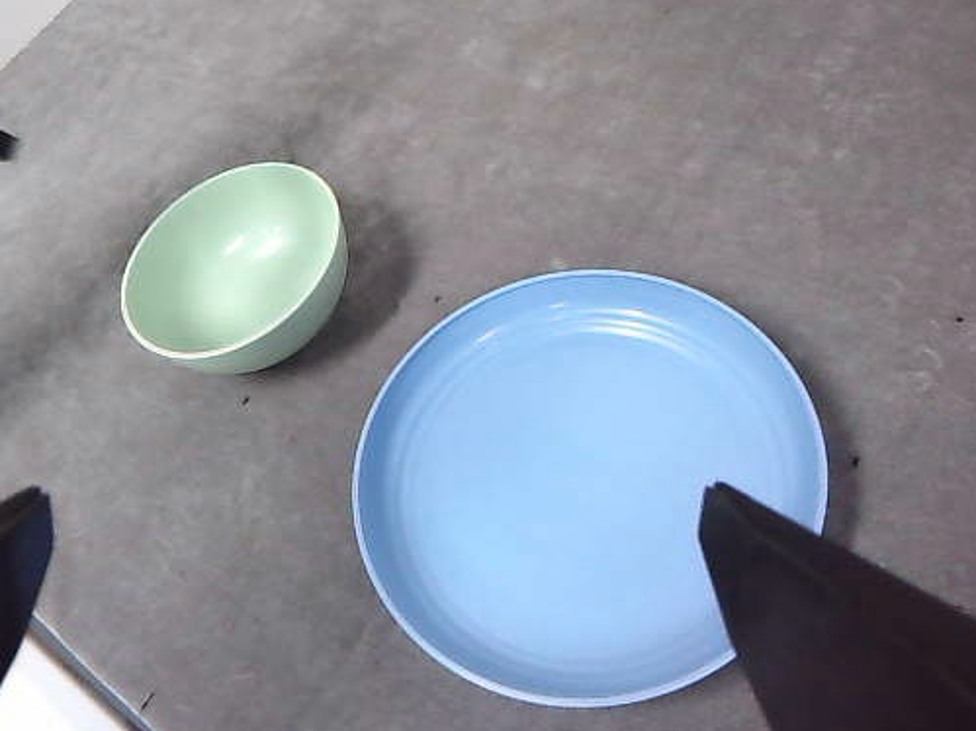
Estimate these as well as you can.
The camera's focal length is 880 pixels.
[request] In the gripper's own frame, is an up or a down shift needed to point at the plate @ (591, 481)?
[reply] down
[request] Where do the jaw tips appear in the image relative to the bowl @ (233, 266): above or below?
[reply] below
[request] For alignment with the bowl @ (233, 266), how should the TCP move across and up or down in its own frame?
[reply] 3.5 in left, 4.2 in down
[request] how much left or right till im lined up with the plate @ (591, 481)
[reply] 3.8 in right
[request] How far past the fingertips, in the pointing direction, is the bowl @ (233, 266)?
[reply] 16.6 in
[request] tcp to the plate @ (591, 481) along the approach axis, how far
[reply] 9.1 in
